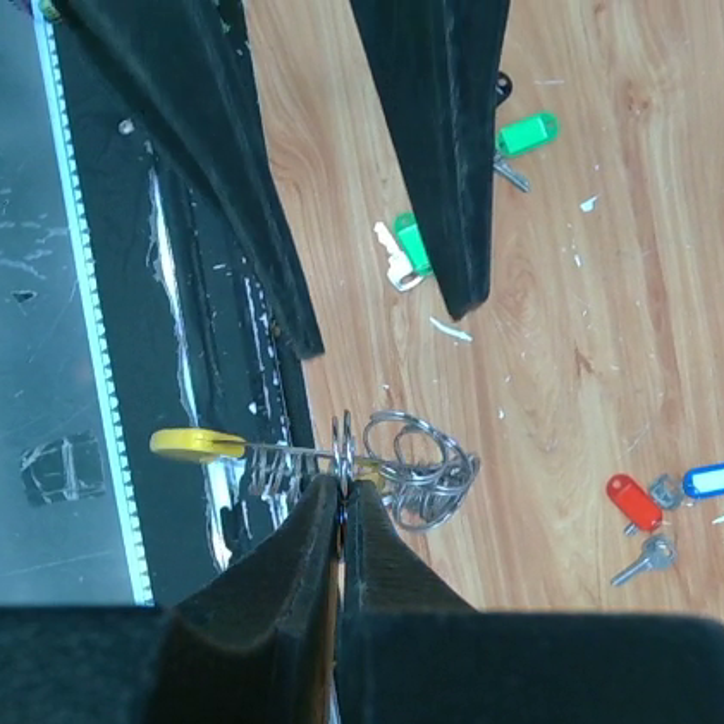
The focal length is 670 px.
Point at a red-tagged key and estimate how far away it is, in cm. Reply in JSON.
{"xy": [628, 497], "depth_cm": 48.8}
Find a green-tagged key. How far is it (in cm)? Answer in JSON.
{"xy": [537, 129], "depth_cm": 48.2}
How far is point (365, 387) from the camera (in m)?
0.486
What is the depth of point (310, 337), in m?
0.116
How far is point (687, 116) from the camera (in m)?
0.490
